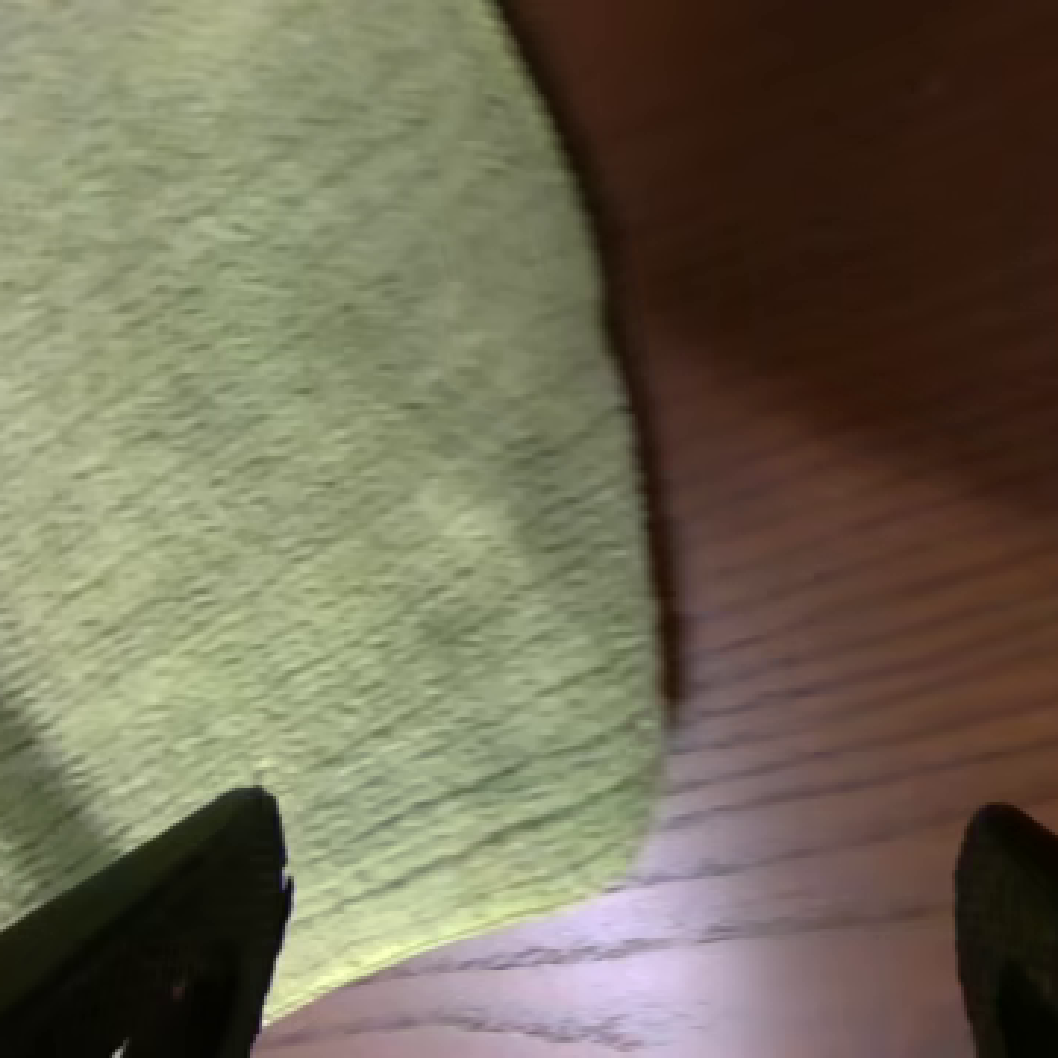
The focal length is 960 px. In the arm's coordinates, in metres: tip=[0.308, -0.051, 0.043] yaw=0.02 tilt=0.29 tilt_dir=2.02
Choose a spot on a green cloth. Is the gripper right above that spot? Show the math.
Green cloth: pixel (166, 524)
Where the gripper would land: (660, 699)
Offset right in the image ~ -0.080 m
Offset up in the image ~ 0.026 m
Image right, in the arm's axes = (cos(yaw), sin(yaw)) = (cos(0.02), sin(0.02)) = (1.000, 0.020)
Image up, in the arm's axes = (-sin(yaw), cos(yaw)) = (-0.020, 1.000)
Move = offset right * image right + offset up * image up = -0.080 * (1.000, 0.020) + 0.026 * (-0.020, 1.000) = (-0.081, 0.024) m
New position = tip + move = (0.308, -0.051) + (-0.081, 0.024) = (0.227, -0.027) m
Length of the move = sqrt((-0.081)**2 + 0.024**2) = 0.084 m
Lined up (within 0.02 m)? 0.084 >= 0.02, so no
